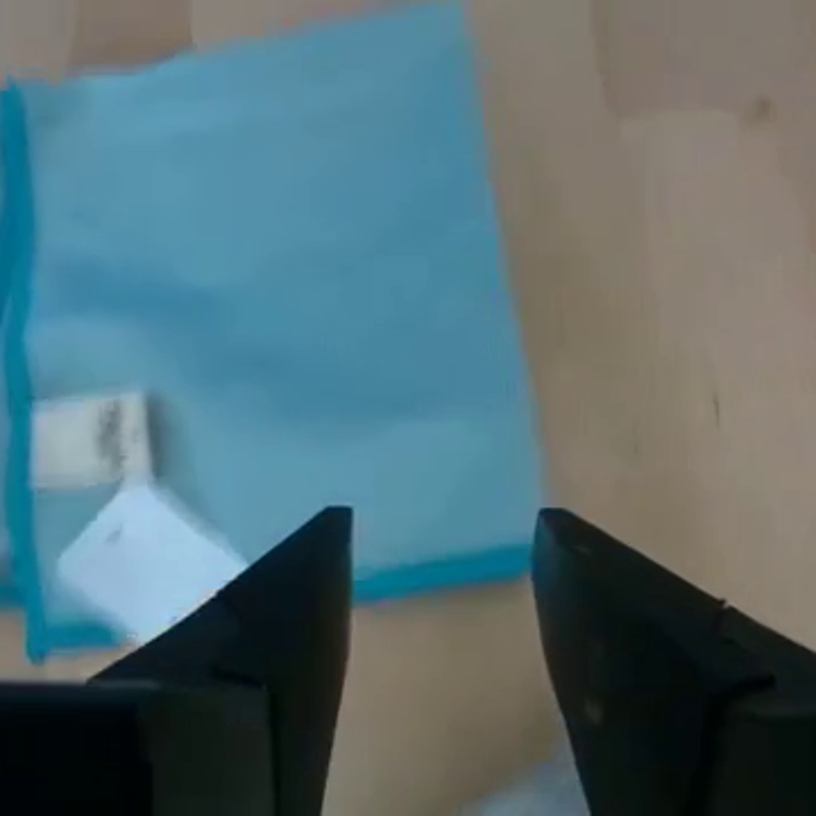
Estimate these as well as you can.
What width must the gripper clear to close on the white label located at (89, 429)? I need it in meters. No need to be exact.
0.04 m
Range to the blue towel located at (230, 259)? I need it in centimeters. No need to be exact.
24 cm
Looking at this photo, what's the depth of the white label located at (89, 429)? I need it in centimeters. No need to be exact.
23 cm
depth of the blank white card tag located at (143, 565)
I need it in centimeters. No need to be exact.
22 cm
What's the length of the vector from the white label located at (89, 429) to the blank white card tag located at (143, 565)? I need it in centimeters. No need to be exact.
5 cm
